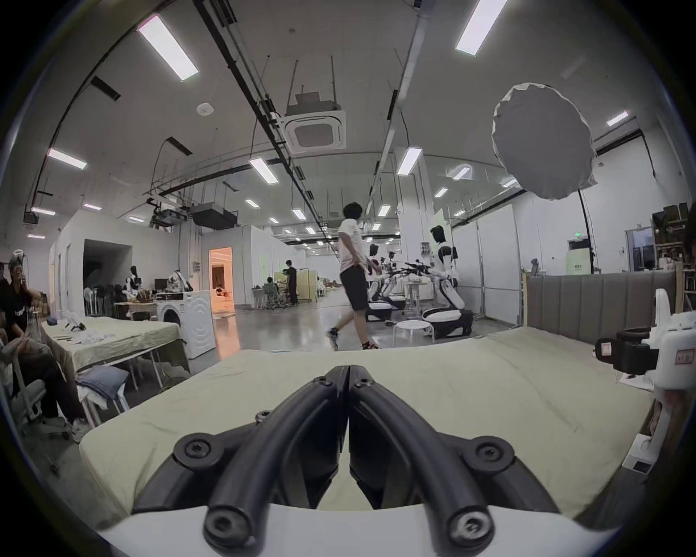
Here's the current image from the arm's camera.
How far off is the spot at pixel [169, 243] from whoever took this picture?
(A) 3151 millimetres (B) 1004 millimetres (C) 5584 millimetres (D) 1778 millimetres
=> C
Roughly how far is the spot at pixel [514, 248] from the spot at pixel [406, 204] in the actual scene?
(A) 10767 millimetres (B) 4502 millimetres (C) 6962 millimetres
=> B
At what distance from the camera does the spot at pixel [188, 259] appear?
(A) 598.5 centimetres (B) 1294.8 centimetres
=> A
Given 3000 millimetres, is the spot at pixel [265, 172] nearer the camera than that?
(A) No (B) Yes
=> A
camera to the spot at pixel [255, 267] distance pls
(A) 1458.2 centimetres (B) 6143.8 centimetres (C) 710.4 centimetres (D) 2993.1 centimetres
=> C
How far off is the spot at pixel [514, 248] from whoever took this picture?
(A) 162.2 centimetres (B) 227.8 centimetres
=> B
